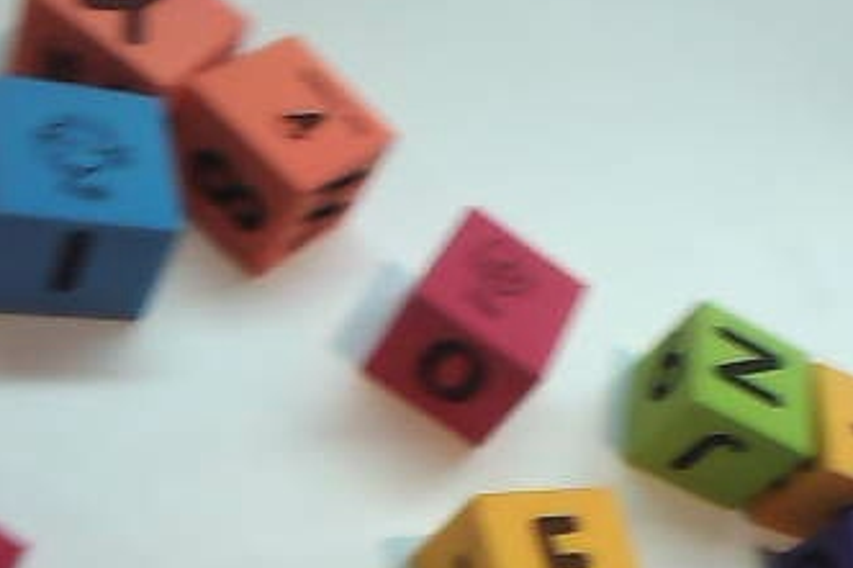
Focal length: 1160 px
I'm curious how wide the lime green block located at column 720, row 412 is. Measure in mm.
76

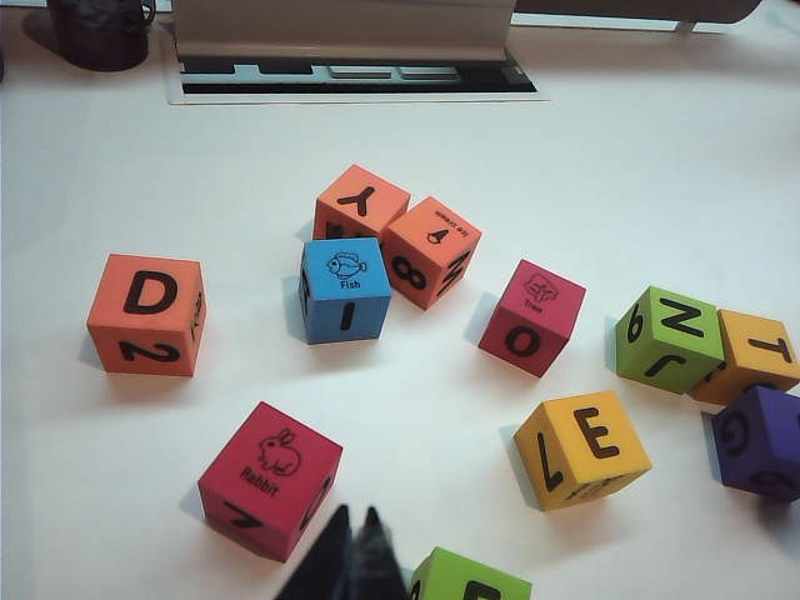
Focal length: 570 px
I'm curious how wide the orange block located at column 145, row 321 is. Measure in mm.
64

